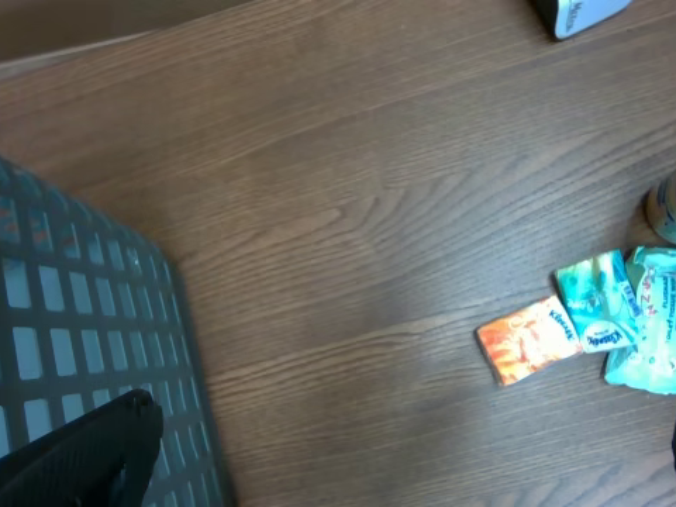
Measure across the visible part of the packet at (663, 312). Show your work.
True size: about 12.0 cm
Edge pixels: (652, 392), (673, 249)
Size in the image = sqrt((673 - 652)^2 + (392 - 249)^2) = 145 px
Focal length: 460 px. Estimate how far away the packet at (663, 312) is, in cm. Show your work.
Distance = focal length * true size / size in the image = 460 * 12.0 / 145 = 38.1 cm
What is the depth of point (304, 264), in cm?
43.7
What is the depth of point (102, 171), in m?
0.475
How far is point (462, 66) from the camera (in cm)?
45.4
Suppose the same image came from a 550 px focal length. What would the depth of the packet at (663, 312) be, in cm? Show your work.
Distance = focal length * true size / size in the image = 550 * 12.0 / 145 = 45.5 cm
